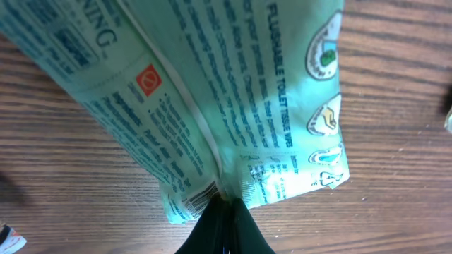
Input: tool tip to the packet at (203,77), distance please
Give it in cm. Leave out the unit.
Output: 5.5
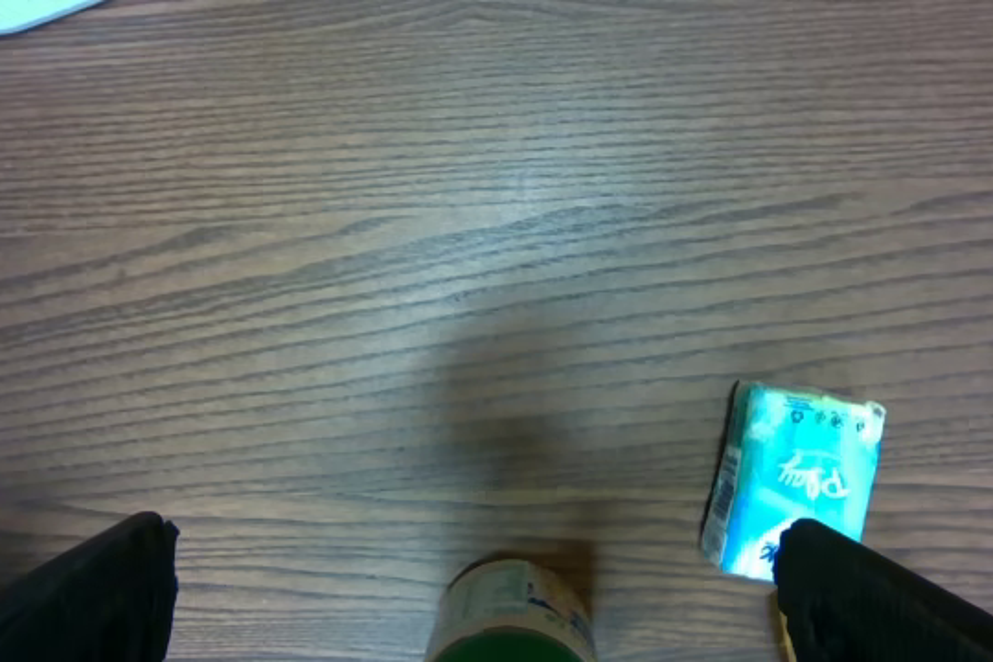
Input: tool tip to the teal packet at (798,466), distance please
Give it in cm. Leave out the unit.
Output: 17.3
